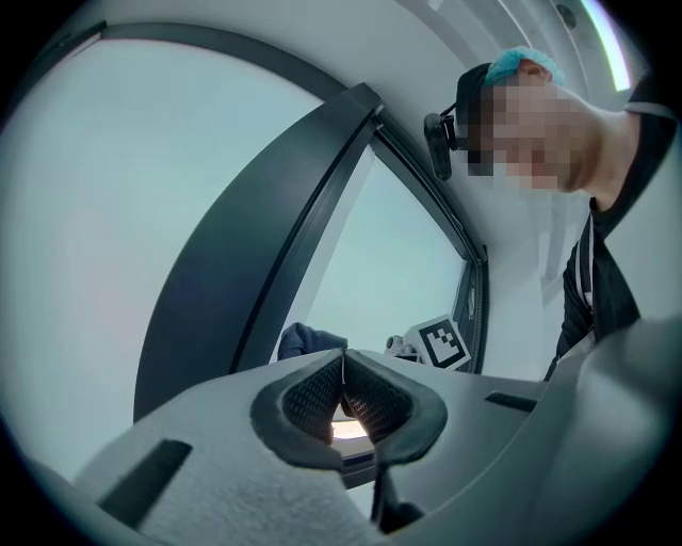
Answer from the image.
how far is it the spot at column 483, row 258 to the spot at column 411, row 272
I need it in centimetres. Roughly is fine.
46 cm.

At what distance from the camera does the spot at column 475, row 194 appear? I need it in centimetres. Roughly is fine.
48 cm.

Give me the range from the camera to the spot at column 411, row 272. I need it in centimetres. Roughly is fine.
53 cm.

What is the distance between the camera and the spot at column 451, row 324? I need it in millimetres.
170 mm.

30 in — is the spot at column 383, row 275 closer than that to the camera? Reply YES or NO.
YES.

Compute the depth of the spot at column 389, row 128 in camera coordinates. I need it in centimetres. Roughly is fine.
34 cm.

